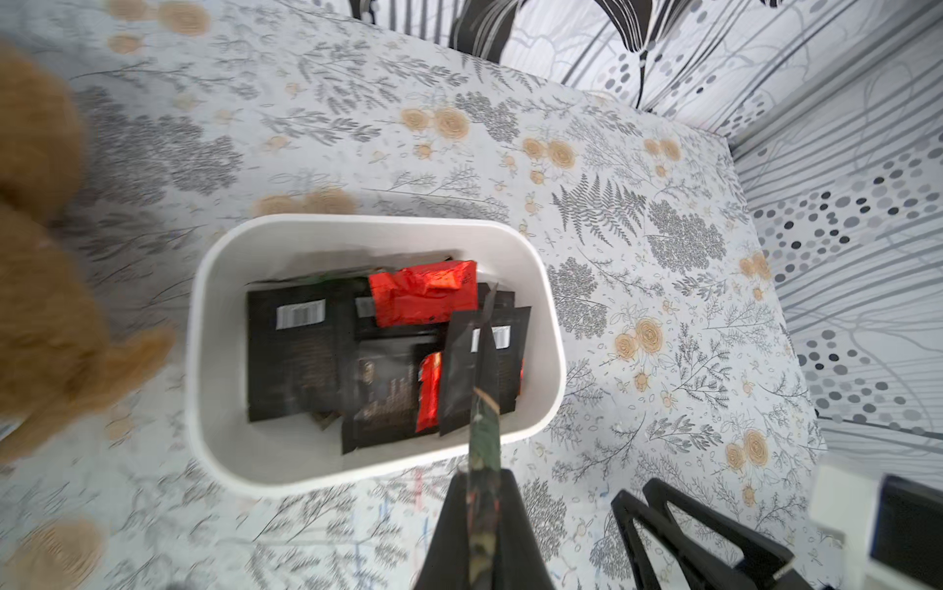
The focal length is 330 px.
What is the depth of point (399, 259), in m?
0.291
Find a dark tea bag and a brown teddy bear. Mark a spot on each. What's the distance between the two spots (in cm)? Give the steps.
Dark tea bag: at (299, 318), depth ≈ 24.3 cm
Brown teddy bear: at (96, 365), depth ≈ 16.8 cm
Difference in the image plane ≈ 6.7 cm
Depth difference = 24.3 − 16.8 = 7.5 cm
Total distance = √(difference in the image plane² + depth difference²) = √(6.7² + 7.5²) = 10.1 cm
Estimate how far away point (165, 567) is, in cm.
20.2
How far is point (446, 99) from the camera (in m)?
0.385
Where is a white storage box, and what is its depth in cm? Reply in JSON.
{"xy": [273, 457], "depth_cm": 22.1}
